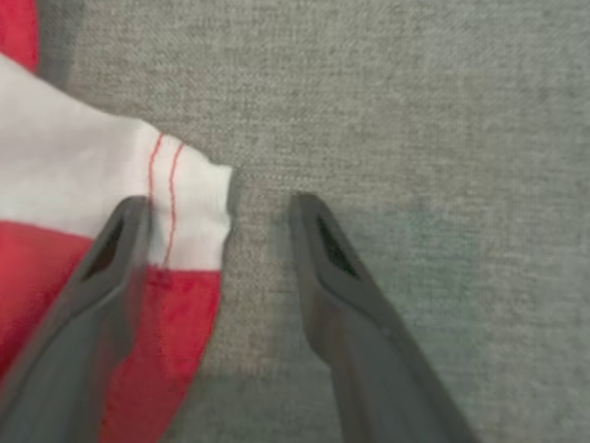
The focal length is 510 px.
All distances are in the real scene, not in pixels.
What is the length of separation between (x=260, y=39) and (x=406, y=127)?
1.33 inches

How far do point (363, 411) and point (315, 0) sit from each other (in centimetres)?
7.7

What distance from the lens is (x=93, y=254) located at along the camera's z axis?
0.085m

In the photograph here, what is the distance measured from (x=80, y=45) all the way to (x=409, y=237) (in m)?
0.079

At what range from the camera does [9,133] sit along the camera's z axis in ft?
0.289

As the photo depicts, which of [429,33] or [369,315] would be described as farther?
[429,33]

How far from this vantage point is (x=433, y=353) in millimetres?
101

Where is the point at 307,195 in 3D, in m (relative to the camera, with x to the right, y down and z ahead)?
(0.002, -0.005, 0.098)

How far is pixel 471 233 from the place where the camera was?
0.333 feet

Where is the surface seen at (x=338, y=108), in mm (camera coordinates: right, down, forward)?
(9, -22, 101)

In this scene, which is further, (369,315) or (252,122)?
(252,122)

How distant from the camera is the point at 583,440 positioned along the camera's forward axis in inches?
4.00

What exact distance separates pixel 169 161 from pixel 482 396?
0.235 ft

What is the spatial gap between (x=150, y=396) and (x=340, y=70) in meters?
0.073

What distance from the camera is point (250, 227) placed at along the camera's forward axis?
0.328 feet

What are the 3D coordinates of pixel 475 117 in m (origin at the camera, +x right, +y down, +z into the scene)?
(0.034, -0.020, 0.102)

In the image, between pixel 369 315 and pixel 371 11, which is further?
pixel 371 11

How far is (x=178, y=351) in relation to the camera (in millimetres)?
97

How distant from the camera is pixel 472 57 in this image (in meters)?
0.103

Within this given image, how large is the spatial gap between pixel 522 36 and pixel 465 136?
0.023 metres

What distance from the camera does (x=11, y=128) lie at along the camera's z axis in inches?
3.46
